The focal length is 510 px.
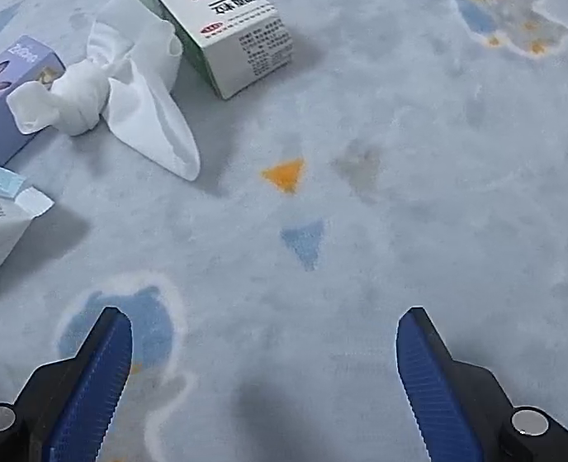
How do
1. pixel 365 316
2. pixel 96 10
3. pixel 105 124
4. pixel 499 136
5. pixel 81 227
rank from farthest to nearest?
pixel 96 10
pixel 105 124
pixel 81 227
pixel 499 136
pixel 365 316

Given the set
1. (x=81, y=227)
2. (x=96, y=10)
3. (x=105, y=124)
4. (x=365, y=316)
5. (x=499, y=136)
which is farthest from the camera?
(x=96, y=10)

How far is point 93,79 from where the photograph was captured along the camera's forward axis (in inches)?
8.45

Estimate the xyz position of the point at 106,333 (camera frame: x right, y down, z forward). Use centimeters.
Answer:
(-3.9, 2.3, 10.5)

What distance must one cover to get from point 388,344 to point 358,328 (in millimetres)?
10

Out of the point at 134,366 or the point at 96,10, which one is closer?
the point at 134,366

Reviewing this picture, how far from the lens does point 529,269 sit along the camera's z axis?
5.65 inches

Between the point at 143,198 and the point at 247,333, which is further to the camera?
the point at 143,198

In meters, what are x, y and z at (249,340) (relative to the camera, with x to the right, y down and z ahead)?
(-0.010, 0.034, 0.154)

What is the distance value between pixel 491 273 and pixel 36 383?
4.99 inches

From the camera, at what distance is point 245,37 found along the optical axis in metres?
0.195

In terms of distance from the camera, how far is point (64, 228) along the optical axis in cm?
19.6

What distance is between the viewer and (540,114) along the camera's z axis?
0.173m

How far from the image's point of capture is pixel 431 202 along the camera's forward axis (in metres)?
0.165

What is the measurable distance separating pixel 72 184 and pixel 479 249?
16.7 cm

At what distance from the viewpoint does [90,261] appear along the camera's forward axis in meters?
0.184

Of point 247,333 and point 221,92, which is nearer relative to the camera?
point 247,333

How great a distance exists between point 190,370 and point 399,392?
64 mm

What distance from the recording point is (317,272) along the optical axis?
16.1 centimetres

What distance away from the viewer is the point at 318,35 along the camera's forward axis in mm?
225

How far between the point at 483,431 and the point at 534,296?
0.250 ft

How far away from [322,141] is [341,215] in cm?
3.4

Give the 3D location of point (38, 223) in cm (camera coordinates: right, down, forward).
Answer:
(-10.6, -0.2, 20.2)
